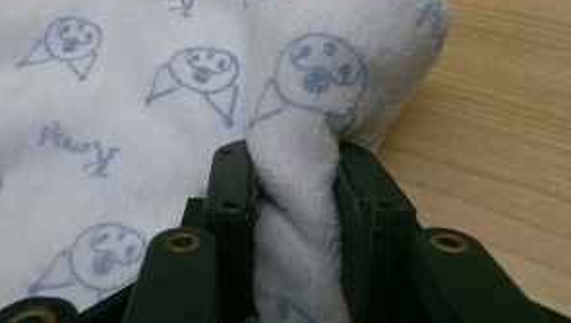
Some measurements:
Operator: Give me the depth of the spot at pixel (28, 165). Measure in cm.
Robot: 11.4 cm
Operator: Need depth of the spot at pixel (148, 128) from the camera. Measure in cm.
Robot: 10.2 cm
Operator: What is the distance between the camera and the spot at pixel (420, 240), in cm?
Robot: 7.0 cm
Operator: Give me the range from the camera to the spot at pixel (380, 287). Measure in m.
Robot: 0.074 m
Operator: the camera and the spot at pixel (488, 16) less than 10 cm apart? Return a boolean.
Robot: false
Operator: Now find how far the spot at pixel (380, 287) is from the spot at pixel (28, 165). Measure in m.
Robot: 0.100 m
